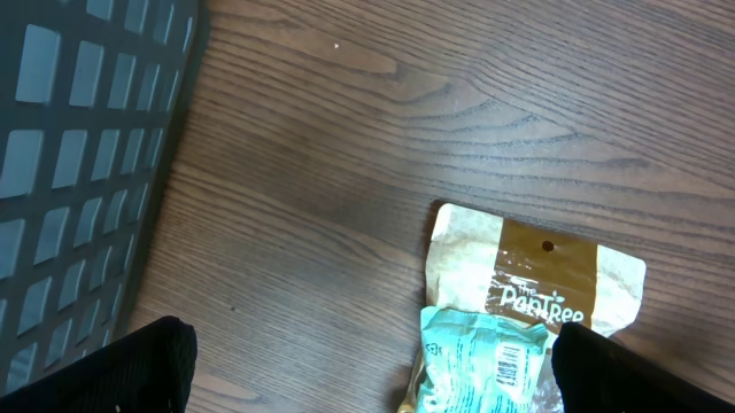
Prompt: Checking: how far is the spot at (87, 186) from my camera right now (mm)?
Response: 173 millimeters

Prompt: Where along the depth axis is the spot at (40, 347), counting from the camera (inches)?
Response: 7.2 inches

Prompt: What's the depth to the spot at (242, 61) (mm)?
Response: 262 millimeters

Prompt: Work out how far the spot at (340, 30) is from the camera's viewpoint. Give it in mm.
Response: 254 millimeters

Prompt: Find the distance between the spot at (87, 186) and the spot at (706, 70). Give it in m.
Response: 0.370 meters

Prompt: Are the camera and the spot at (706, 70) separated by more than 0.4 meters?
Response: no

